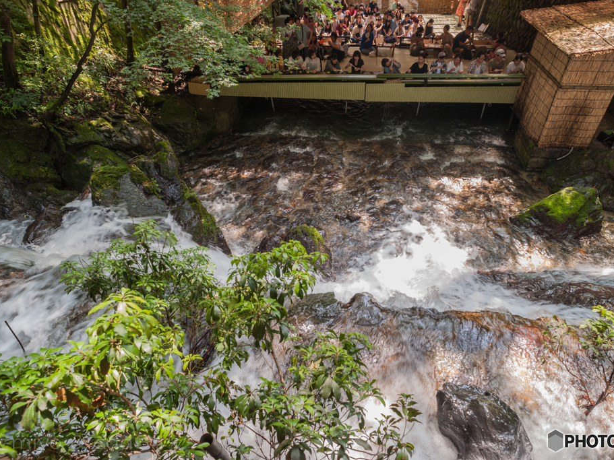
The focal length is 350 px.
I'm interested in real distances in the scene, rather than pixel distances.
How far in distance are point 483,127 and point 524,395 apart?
355 inches

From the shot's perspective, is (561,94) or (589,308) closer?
(589,308)

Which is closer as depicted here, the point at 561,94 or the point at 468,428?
the point at 468,428

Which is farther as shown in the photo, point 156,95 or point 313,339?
point 156,95

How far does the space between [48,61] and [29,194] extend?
2968mm

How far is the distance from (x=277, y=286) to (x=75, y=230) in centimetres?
519

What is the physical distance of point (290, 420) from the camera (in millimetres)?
2047

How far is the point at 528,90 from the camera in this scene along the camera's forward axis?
9056 millimetres

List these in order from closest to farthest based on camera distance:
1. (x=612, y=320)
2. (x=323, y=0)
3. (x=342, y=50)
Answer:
(x=612, y=320), (x=323, y=0), (x=342, y=50)

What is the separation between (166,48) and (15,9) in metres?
2.78

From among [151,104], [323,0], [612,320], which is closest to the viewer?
[612,320]

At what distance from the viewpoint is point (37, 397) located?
151cm

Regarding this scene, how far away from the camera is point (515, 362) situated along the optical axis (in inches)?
166

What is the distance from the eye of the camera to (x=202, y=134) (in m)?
10.7

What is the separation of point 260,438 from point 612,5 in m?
11.8

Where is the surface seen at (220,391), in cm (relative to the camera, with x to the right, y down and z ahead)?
(-57, 107, 231)

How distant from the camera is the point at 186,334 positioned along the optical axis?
426 cm

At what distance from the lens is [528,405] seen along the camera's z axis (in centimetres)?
383

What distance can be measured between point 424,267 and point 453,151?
4927 millimetres

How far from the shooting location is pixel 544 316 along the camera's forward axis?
4.82m

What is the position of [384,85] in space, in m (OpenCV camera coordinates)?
(2.32, -4.30, 10.21)

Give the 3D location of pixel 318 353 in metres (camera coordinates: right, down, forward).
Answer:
(0.09, 0.94, 2.64)

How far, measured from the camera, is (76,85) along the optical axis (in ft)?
27.2
